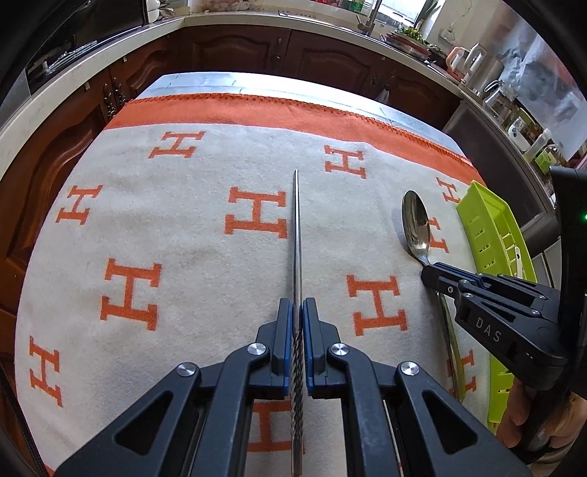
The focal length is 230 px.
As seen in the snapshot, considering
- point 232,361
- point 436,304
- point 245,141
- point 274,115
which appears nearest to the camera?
point 232,361

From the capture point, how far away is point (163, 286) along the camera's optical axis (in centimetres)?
12.6

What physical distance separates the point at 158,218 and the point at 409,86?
93.6 centimetres

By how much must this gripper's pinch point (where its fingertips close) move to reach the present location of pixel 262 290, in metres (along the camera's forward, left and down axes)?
(0.010, 0.019, -0.009)

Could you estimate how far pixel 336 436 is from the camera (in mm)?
103

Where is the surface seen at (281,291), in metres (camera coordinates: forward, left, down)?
(0.143, 0.007, 0.027)

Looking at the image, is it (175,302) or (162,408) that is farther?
(175,302)

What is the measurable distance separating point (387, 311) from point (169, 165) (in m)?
0.22

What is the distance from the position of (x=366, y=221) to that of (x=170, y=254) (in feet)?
0.51

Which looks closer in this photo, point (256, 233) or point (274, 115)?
point (256, 233)

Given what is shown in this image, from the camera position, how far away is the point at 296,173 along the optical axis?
0.19 m

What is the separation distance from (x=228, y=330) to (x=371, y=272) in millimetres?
110

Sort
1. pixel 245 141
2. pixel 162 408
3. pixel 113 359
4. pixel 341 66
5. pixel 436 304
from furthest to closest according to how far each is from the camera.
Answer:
1. pixel 341 66
2. pixel 245 141
3. pixel 436 304
4. pixel 113 359
5. pixel 162 408

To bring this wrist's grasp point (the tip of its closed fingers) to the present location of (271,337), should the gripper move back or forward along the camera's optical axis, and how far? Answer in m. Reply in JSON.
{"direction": "back", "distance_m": 0.041}

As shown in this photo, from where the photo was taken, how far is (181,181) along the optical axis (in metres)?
0.17

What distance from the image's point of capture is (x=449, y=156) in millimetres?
322

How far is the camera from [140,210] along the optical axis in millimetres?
146

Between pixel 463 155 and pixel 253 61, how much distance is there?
67.4 centimetres

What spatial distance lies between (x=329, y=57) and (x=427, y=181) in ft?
2.05

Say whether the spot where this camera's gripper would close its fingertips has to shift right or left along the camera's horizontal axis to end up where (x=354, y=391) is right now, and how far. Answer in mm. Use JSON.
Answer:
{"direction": "right", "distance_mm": 19}

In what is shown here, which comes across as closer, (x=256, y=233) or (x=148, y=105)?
(x=256, y=233)

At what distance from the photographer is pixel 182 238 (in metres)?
0.14

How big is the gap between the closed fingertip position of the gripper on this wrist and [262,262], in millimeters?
38

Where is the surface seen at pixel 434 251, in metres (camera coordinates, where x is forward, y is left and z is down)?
(0.192, -0.141, 0.003)

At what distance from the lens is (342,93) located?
0.34 metres

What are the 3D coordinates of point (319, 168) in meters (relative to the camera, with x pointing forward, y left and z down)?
(0.206, -0.026, -0.077)

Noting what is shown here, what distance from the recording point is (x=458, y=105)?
0.63m
